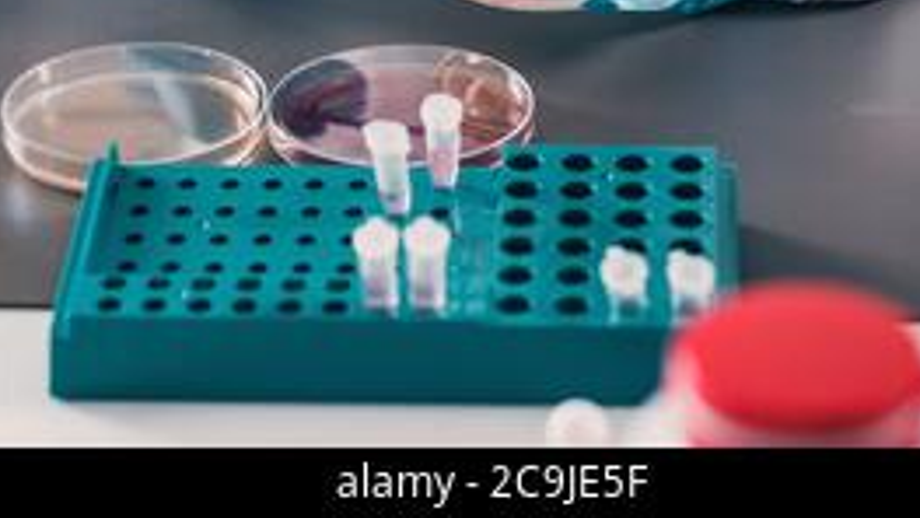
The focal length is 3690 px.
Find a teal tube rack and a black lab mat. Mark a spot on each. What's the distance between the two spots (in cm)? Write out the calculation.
Teal tube rack: pixel (302, 292), depth ≈ 115.3 cm
Black lab mat: pixel (725, 85), depth ≈ 130.3 cm
Gap across the image ≈ 15.4 cm
Depth gap = 130.3 - 115.3 = 15.0 cm
Distance = √(gap across the image² + depth gap²) = √(15.4² + 15.0²) = 21.5 cm
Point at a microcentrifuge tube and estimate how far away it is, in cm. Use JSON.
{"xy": [393, 166], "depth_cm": 117.9}
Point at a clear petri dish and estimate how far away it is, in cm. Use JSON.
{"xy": [397, 96], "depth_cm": 129.5}
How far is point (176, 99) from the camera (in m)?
1.30
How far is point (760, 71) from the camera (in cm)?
131.3
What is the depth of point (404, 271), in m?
1.16
